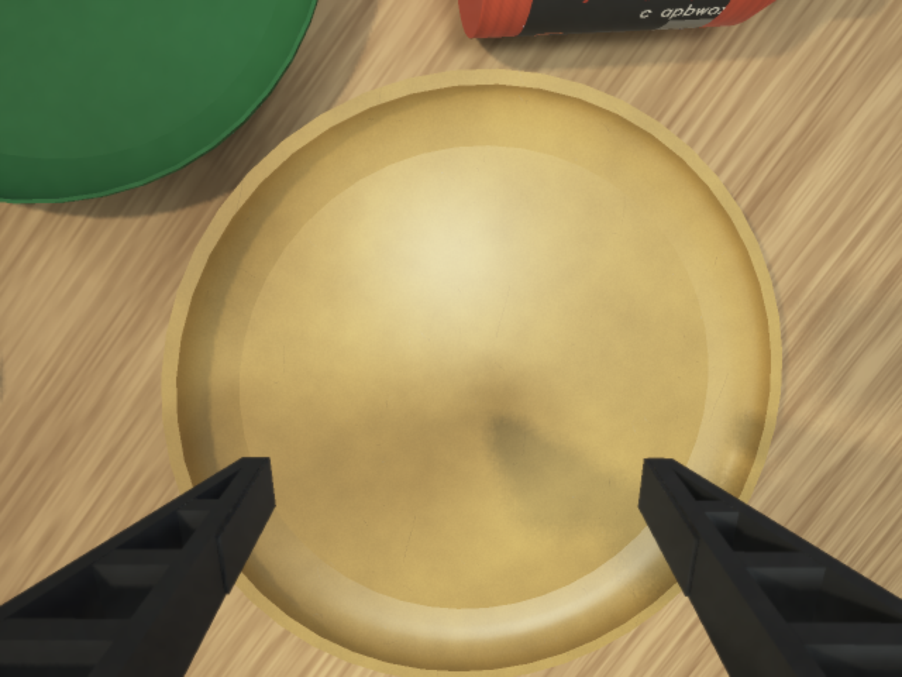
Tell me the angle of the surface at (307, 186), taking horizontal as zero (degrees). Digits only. 25
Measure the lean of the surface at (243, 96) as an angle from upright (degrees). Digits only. 55
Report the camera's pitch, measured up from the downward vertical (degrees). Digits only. 12
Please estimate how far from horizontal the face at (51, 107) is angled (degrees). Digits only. 0
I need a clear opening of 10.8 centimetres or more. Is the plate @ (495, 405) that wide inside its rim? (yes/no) Yes
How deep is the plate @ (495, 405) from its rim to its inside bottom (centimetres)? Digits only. 1.5
